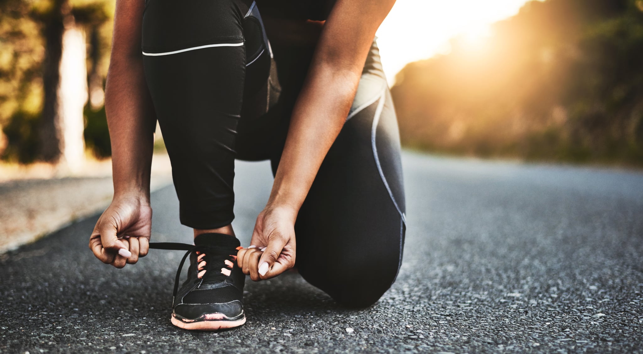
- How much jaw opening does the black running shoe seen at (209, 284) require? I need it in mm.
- About 95 mm.
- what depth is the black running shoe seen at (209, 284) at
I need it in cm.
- About 92.9 cm.
